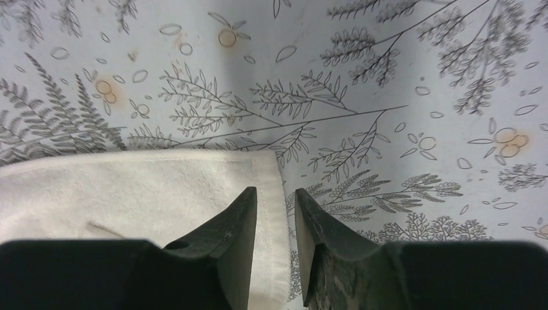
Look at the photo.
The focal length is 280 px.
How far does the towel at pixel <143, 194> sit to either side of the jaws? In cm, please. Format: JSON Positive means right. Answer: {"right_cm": -8.9}
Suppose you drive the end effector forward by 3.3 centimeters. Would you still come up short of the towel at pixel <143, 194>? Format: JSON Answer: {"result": false}
